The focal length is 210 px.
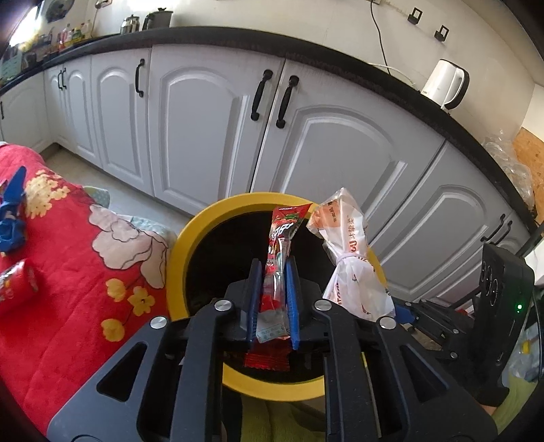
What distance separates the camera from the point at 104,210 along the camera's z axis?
15.9 cm

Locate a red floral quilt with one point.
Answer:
(68,245)

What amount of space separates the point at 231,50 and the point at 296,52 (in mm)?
149

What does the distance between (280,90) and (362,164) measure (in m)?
0.246

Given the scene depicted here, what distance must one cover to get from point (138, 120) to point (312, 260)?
0.675 metres

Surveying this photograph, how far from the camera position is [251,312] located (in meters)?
0.075

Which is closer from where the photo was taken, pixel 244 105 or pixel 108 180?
pixel 244 105

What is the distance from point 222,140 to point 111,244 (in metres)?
0.440

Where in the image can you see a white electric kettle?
[445, 85]

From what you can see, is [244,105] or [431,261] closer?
[244,105]

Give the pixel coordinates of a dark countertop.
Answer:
(237, 37)

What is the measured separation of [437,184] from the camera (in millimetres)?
393

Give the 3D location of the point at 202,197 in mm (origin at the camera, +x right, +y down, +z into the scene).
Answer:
(-234, -65, 677)

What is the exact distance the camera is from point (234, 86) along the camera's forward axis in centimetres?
40.9

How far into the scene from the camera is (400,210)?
47.8 cm

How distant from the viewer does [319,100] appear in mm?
380

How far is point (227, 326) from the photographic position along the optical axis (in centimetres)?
6.9

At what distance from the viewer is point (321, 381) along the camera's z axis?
148 mm

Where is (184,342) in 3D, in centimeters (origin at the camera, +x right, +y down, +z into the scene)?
(-3.2, 4.6, 6.1)

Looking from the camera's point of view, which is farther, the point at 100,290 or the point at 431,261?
the point at 431,261
